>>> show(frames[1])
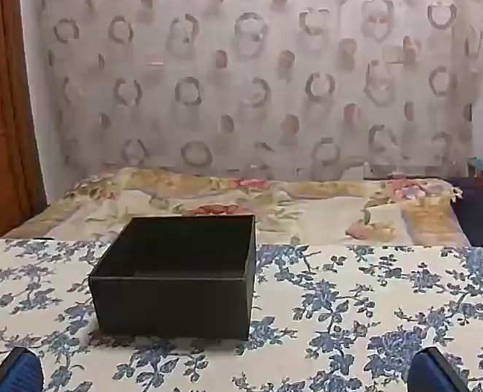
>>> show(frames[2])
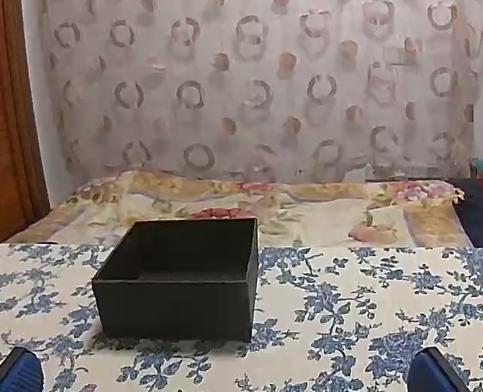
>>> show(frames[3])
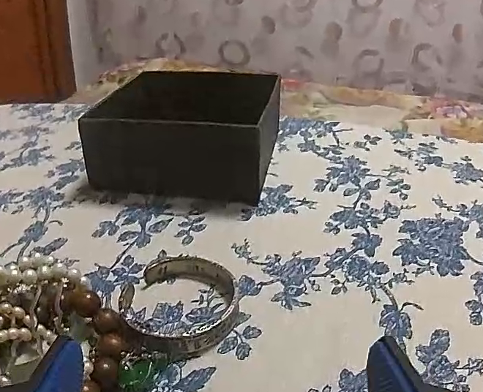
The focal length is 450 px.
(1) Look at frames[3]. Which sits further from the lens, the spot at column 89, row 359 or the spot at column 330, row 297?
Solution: spot at column 330, row 297
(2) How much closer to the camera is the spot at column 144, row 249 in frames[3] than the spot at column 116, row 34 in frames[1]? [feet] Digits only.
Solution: 6.2
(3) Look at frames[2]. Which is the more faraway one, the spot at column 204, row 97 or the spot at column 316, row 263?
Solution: spot at column 204, row 97
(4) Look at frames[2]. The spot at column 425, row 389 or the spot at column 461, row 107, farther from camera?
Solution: spot at column 461, row 107
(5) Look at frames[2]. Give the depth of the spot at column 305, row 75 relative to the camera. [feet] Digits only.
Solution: 7.0
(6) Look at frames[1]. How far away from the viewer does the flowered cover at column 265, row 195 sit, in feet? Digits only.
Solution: 4.9
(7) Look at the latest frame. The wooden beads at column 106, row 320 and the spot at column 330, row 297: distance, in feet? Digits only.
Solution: 0.4
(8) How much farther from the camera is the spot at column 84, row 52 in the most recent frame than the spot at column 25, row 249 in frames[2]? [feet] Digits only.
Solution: 5.7
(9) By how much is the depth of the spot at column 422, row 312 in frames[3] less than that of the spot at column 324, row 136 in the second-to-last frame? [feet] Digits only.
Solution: 6.5
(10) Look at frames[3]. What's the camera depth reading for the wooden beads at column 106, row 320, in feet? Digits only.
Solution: 0.6
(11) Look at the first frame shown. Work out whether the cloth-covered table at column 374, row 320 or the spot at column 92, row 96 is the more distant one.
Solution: spot at column 92, row 96
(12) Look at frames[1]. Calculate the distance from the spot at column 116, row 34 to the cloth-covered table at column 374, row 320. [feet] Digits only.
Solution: 7.0
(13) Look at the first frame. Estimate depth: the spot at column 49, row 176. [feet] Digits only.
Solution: 7.8
